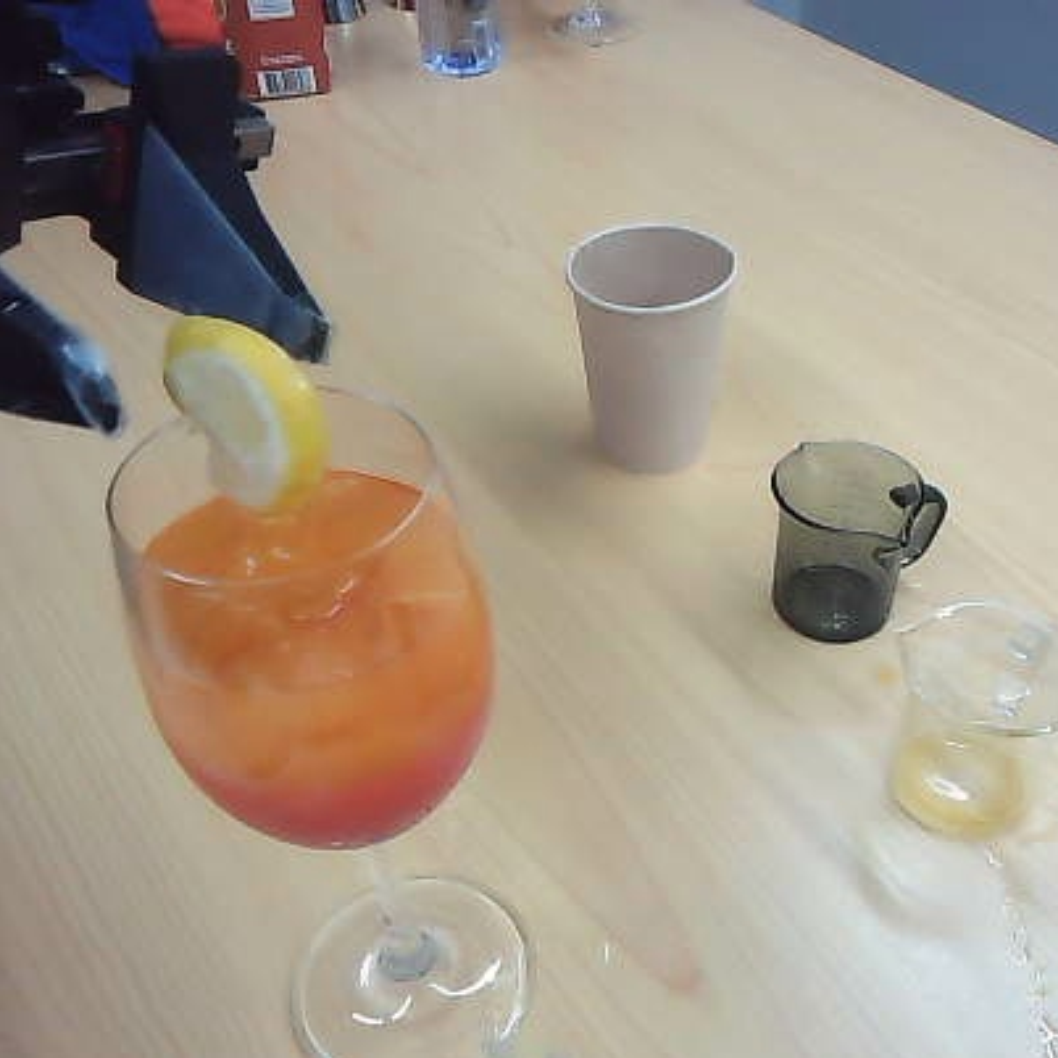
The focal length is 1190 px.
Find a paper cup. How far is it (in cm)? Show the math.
Pixel: (654, 282)
Endpoints: (651, 225), (651, 472)
Apparent size = 472 - 225 = 247 px
Actual size ~ 11.1 cm
Depth = focal length * actual size / apparent size = 1190 * 11.1 / 247 = 53.5 cm
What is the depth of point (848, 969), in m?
0.382
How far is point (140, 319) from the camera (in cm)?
66.2
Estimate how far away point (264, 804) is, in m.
0.250
